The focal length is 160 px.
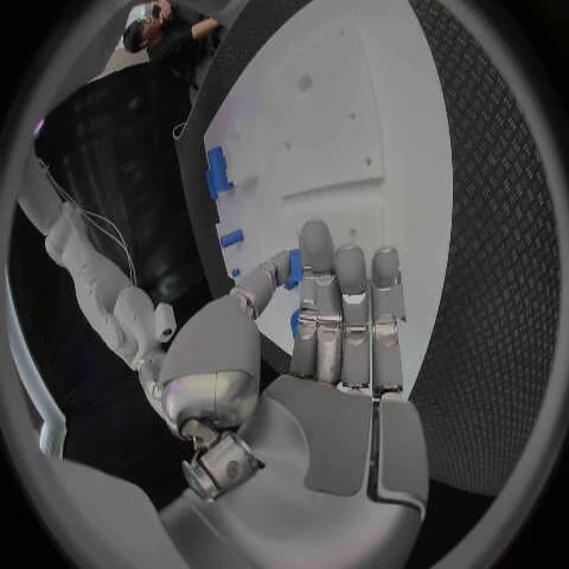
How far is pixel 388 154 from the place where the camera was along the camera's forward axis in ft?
0.300

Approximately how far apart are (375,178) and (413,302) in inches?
3.43

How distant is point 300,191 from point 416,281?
125 millimetres

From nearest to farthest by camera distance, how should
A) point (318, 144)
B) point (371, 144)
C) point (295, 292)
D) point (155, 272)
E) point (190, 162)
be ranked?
point (371, 144), point (318, 144), point (295, 292), point (190, 162), point (155, 272)

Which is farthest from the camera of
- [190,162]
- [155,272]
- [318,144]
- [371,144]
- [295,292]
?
[155,272]

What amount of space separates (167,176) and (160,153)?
81mm

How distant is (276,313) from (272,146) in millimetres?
207

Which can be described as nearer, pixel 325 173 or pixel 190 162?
pixel 325 173

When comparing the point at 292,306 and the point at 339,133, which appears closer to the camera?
the point at 339,133

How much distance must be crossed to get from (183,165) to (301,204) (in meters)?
0.554

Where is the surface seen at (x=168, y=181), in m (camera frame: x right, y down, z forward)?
(-0.453, -0.317, 0.478)

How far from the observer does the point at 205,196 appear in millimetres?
362

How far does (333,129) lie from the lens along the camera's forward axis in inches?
4.16

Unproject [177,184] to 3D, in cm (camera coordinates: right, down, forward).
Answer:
(-42.4, -31.2, 49.8)

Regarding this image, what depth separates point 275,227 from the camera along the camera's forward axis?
0.203 meters

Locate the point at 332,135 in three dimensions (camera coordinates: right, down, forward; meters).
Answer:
(0.037, -0.098, 0.109)

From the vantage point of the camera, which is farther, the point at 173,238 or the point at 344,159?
the point at 173,238

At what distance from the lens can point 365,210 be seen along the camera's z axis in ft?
0.375

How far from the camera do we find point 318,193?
0.147m

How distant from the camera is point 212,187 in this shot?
279 mm

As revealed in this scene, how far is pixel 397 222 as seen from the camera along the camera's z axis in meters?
0.104

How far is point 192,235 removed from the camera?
57.6 cm

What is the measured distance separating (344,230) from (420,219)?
0.207 feet
